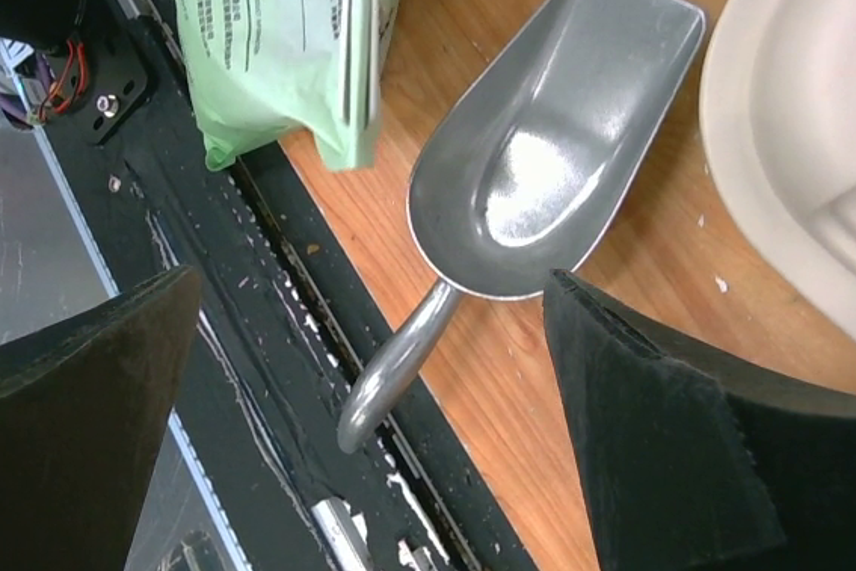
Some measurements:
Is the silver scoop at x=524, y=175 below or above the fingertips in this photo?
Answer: above
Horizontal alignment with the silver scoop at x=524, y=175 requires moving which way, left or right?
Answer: right
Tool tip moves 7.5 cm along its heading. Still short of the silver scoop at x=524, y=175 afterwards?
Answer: yep
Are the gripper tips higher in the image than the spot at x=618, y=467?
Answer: yep
